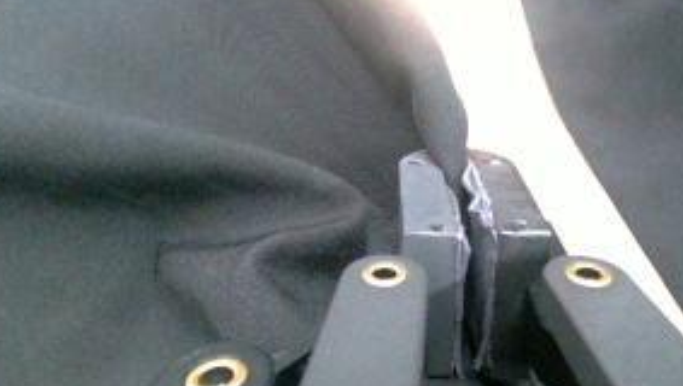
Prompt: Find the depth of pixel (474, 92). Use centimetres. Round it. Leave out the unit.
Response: 15

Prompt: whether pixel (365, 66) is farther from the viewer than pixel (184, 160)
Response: Yes.

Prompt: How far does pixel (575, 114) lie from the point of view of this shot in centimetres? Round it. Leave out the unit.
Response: 16

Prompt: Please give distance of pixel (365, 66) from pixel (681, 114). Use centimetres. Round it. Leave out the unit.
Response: 11

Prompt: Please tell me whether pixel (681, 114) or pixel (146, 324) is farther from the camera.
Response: pixel (681, 114)

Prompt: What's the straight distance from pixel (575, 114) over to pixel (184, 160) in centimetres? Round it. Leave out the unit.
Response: 12

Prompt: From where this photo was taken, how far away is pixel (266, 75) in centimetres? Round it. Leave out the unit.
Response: 14

